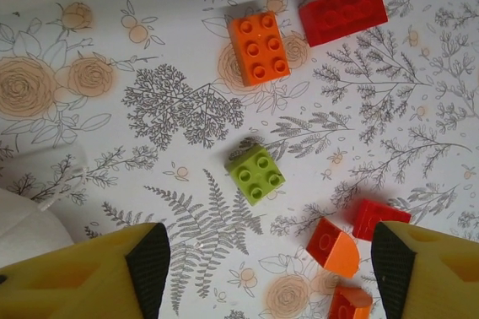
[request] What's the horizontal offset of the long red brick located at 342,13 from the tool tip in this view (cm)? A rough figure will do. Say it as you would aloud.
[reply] right by six centimetres
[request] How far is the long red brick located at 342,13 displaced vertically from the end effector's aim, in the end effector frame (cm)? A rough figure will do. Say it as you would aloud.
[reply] up by three centimetres
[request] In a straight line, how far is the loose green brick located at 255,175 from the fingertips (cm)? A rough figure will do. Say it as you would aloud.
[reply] fifteen centimetres
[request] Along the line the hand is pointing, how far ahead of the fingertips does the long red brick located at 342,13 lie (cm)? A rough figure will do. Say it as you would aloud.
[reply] nineteen centimetres
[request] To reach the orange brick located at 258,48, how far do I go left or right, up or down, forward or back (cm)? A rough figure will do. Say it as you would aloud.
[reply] left by one centimetre, up by one centimetre, forward by sixteen centimetres
